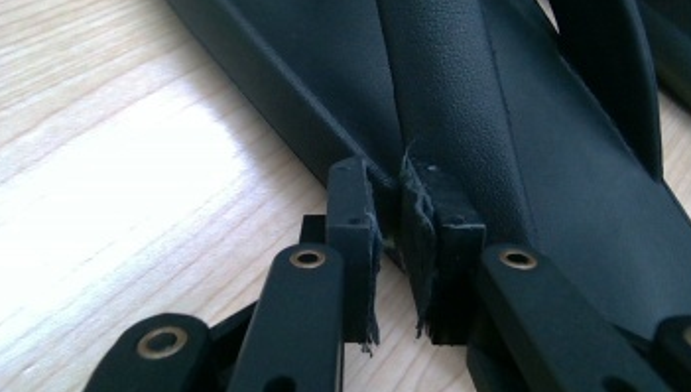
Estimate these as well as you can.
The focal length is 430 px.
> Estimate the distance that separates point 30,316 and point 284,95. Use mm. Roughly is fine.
about 79mm
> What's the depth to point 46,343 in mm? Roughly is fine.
about 99mm
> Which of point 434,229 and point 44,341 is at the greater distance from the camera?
point 44,341
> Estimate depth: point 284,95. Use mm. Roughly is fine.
about 101mm
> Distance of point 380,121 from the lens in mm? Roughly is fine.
about 112mm
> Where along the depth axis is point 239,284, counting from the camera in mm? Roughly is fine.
about 117mm
